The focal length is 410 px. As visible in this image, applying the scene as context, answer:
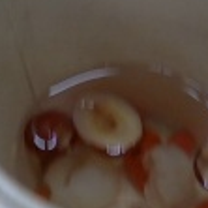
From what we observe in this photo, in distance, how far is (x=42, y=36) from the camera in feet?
0.361

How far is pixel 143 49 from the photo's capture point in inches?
4.91

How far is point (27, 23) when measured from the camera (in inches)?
4.17

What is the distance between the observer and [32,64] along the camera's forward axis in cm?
11.4

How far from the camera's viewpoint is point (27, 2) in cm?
10.1
